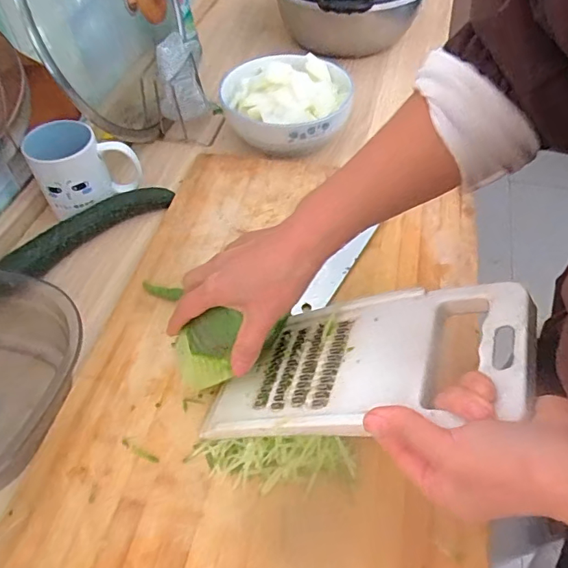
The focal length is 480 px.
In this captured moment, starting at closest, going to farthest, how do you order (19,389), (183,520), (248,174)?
(183,520)
(19,389)
(248,174)

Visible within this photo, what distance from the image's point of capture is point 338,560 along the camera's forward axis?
346 mm

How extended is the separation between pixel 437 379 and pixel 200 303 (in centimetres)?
17.3

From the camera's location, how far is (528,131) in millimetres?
273

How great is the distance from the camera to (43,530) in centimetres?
36.2

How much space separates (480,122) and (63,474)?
396 mm

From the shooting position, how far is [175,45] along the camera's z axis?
0.635 metres

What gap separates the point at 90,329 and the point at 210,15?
2.253 feet

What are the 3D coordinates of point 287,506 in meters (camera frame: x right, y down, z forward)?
(0.003, 0.170, 0.366)

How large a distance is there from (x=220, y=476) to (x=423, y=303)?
0.206m

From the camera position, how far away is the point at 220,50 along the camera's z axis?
2.820 feet

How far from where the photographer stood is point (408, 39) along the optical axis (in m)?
0.845

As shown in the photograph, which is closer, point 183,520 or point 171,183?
point 183,520

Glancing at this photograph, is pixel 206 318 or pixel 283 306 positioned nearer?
pixel 283 306

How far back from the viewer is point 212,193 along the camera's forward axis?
0.595m

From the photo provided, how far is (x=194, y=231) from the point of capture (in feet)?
1.831

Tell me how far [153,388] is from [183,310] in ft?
0.355

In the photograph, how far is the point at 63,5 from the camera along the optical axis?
67.0cm

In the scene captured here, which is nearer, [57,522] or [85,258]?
[57,522]

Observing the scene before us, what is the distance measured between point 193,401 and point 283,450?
9.9 centimetres

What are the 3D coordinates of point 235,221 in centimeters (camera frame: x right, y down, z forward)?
(-5.8, -7.4, 57.0)

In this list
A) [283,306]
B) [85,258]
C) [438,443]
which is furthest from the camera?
[85,258]

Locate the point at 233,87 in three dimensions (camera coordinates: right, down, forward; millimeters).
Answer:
(-71, -275, 671)
